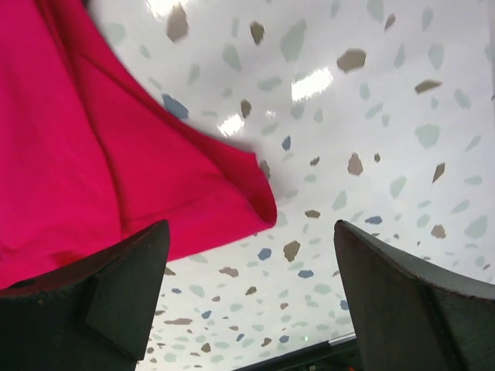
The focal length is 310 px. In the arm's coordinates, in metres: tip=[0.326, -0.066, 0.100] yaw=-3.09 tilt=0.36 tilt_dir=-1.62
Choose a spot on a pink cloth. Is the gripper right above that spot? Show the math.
Pink cloth: at (98, 164)
Going straight down, the gripper lands at: (247, 155)
Gap right in the image ≈ -0.109 m
Gap up in the image ≈ -0.002 m
Image right, in the arm's axes = (cos(yaw), sin(yaw)) = (cos(-3.09), sin(-3.09)) = (-0.999, -0.052)
Image up, in the arm's axes = (-sin(yaw), cos(yaw)) = (0.052, -0.999)
Move = gap right × image right + gap up × image up = -0.109 × (-0.999, -0.052) + (-0.002) × (0.052, -0.999) = (0.109, 0.008) m
Goal = tip + move = (0.326, -0.066) + (0.109, 0.008) = (0.435, -0.058) m
Distance to move = √(0.109² + 0.008²) = 0.109 m
Lined up (within 0.02 m)? 0.109 ≥ 0.02, so no
